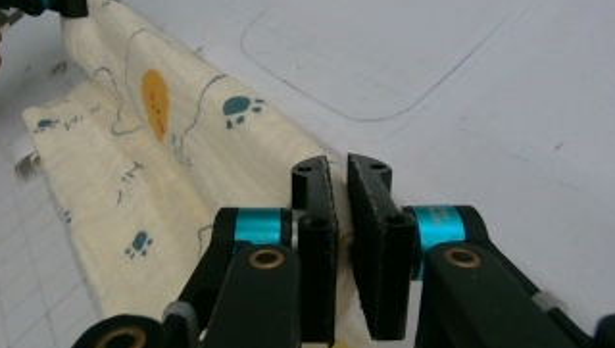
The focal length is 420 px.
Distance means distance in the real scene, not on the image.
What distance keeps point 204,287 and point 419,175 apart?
122 millimetres

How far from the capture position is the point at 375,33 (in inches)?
9.15

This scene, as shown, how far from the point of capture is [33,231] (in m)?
0.24

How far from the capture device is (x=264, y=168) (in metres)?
0.17

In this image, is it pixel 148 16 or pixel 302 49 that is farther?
pixel 148 16

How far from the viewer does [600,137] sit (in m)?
0.16

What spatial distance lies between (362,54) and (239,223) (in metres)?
0.17

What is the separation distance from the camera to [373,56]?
8.78 inches

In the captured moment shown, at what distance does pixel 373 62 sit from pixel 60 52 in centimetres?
30.5

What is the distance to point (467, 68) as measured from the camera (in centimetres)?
19.7

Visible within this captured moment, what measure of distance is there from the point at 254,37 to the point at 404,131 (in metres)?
0.13

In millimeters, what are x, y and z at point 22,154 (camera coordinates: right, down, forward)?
(-207, -14, 293)

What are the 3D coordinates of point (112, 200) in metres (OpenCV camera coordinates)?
(-0.109, 0.015, 0.230)

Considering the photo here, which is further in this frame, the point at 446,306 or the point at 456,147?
the point at 456,147

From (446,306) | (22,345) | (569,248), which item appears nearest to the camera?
(446,306)

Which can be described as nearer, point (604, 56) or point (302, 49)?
point (604, 56)

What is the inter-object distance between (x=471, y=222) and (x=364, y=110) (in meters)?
0.13

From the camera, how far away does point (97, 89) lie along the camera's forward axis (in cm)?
30.1

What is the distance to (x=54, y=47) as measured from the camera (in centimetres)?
38.3

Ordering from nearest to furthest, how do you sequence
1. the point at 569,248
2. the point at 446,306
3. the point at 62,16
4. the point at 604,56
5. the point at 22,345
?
the point at 446,306
the point at 569,248
the point at 604,56
the point at 22,345
the point at 62,16

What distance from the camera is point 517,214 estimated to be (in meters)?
0.15

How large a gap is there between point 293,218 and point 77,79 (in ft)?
1.03

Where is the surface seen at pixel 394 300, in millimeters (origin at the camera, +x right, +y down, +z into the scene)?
(17, 25, 82)
